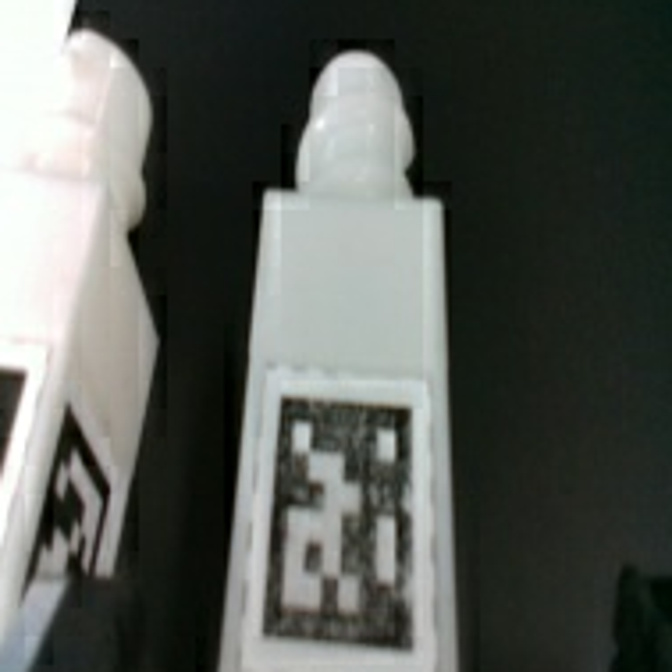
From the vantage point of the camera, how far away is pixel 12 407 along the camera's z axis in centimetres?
7.9

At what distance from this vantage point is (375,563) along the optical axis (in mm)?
72

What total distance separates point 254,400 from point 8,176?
4.8 centimetres

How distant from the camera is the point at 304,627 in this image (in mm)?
69

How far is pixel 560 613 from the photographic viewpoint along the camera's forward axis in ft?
0.332

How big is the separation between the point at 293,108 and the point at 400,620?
87 millimetres

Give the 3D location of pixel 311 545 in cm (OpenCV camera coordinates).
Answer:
(-0.3, 1.5, 7.3)

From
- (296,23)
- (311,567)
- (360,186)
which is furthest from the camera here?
(296,23)

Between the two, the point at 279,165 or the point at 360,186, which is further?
the point at 279,165

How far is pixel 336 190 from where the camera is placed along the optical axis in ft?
0.327

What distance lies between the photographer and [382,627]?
0.070 m

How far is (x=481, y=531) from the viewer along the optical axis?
106 millimetres

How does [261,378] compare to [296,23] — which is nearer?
[261,378]

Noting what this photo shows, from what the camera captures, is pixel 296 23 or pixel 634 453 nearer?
pixel 634 453

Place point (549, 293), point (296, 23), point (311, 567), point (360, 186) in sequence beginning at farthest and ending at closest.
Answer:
point (296, 23) > point (549, 293) > point (360, 186) > point (311, 567)

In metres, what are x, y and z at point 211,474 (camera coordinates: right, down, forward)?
(-0.024, 0.015, 0.110)

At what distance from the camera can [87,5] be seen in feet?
0.494

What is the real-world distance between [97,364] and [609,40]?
12.8cm

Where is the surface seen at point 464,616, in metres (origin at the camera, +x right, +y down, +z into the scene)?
(0.023, 0.028, 0.101)

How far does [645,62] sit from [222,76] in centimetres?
10.6

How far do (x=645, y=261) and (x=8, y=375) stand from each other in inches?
4.83

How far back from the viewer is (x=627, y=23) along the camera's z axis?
0.472 feet
